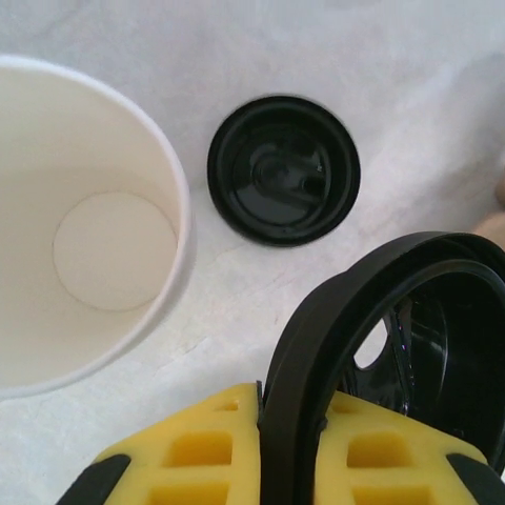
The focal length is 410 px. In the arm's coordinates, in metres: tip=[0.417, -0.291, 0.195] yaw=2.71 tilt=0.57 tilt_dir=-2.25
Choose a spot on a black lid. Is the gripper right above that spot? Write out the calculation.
Black lid: pixel (284, 167)
Where the gripper would land: (287, 410)
Offset right in the picture ≈ 0.023 m
Offset up in the picture ≈ 0.104 m
Picture right, in the arm's axes = (cos(yaw), sin(yaw)) = (cos(2.71), sin(2.71)) = (-0.908, 0.418)
Picture up, in the arm's axes = (-sin(yaw), cos(yaw)) = (-0.418, -0.908)
Move = offset right · picture right + offset up · picture up = 0.023 · (-0.908, 0.418) + 0.104 · (-0.418, -0.908) = (-0.064, -0.085) m
New position = tip + move = (0.417, -0.291) + (-0.064, -0.085) = (0.353, -0.376) m
Distance to move = √((-0.064)² + (-0.085)²) = 0.106 m
Lined up (within 0.02 m)? 0.106 ≥ 0.02, so no
